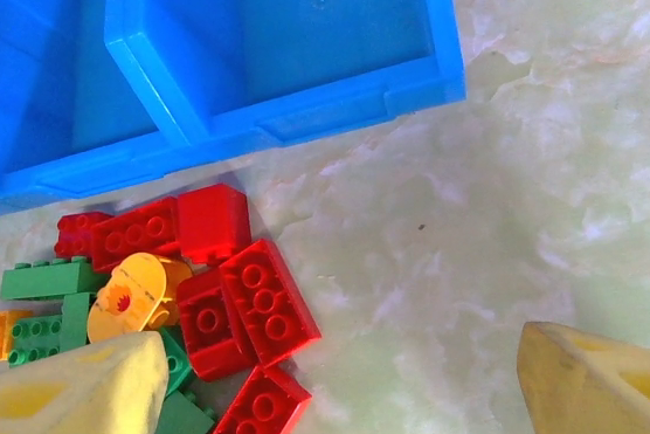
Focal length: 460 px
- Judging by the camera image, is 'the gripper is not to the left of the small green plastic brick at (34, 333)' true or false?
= true
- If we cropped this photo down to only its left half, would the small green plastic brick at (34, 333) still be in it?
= yes
